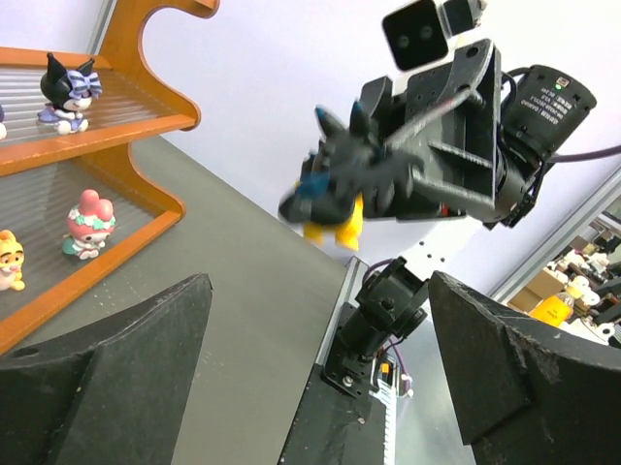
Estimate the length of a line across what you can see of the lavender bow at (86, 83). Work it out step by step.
True size ≈ 2.4 cm
Edge pixels: (71, 85), (100, 82)
Size in the image = √((100 - 71)² + (85 - 82)²) = 29 px
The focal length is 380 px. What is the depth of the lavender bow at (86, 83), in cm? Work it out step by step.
Distance from the camera = focal length × true size / size in the image = 380 × 2.4 / 29 = 31.4 cm
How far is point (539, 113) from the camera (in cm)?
27.2
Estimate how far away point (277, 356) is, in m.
0.474
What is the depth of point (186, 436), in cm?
33.0
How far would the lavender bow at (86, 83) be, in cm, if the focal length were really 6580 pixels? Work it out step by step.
Distance from the camera = focal length × true size / size in the image = 6580 × 2.4 / 29 = 544.6 cm
